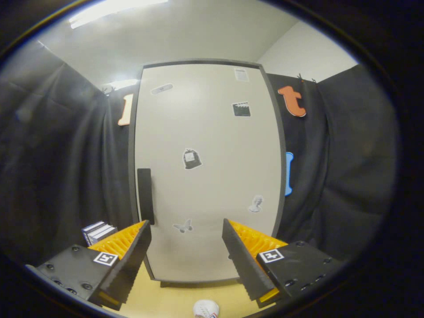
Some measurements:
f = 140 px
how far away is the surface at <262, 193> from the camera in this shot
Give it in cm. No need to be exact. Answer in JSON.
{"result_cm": 33}

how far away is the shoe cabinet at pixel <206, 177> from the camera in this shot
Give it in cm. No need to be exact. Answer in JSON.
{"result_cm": 32}

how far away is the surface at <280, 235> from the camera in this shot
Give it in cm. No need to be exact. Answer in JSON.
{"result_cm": 95}

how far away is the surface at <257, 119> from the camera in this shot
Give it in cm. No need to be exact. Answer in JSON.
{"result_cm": 34}

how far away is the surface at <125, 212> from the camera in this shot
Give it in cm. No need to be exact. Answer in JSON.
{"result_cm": 82}

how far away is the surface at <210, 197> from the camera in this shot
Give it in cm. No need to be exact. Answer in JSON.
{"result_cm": 32}

